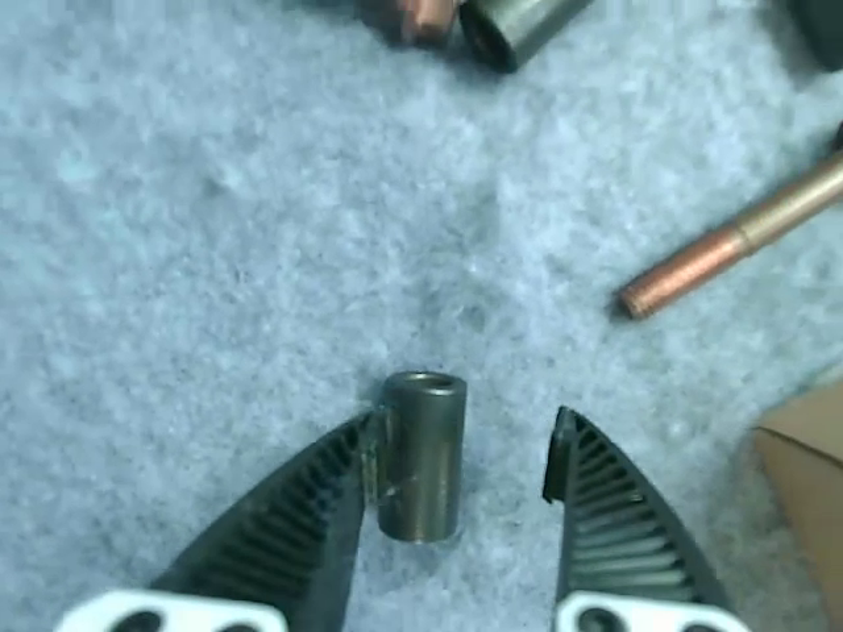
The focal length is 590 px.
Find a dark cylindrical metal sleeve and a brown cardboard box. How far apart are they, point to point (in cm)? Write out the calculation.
Dark cylindrical metal sleeve: pixel (419, 450), depth ≈ 11.7 cm
Brown cardboard box: pixel (800, 435), depth ≈ 13.3 cm
Gap in the image plane ≈ 8.4 cm
Depth gap = 13.3 − 11.7 = 1.6 cm
Straight-line distance = √(gap in the image plane² + depth gap²) = √(8.4² + 1.6²) = 8.6 cm
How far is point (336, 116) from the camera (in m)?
0.128
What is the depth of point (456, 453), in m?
0.120
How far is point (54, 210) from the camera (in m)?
0.124
